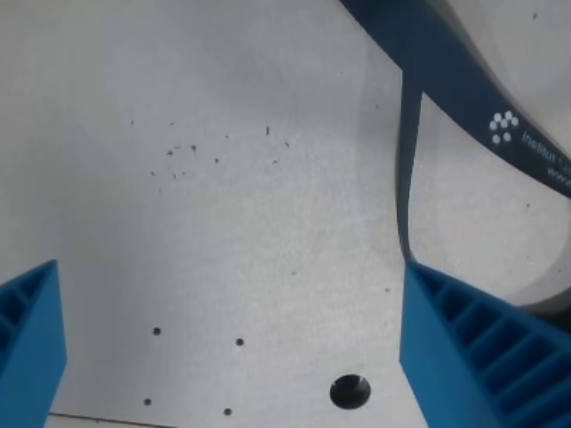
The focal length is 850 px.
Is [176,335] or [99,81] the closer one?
[99,81]

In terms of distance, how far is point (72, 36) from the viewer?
0.31 metres

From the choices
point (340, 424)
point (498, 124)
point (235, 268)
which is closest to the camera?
point (498, 124)

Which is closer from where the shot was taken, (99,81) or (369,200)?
(99,81)

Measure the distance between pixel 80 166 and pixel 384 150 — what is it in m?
0.12

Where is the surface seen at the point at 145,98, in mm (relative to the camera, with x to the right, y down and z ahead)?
(-53, -44, 324)

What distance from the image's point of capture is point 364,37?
0.32 m

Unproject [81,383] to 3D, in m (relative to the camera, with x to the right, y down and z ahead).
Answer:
(-0.090, 0.074, 0.368)

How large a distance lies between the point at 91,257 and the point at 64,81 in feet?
0.24

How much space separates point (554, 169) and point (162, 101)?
149 mm

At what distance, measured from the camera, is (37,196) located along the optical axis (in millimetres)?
335

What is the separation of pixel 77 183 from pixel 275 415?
137 millimetres

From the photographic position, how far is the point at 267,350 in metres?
0.37

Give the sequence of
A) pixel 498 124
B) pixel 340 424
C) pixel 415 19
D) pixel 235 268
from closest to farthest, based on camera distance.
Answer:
1. pixel 415 19
2. pixel 498 124
3. pixel 235 268
4. pixel 340 424

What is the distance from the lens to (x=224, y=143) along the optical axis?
33.2cm

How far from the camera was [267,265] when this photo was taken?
35.3cm

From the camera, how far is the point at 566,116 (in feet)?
1.11

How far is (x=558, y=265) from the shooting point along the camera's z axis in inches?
14.22

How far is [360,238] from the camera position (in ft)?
1.15

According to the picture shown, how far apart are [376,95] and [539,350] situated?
0.22 m

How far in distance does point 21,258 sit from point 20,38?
0.09 metres

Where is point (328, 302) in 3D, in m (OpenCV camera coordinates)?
(0.018, 0.037, 0.361)

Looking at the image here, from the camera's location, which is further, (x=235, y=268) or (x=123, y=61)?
(x=235, y=268)
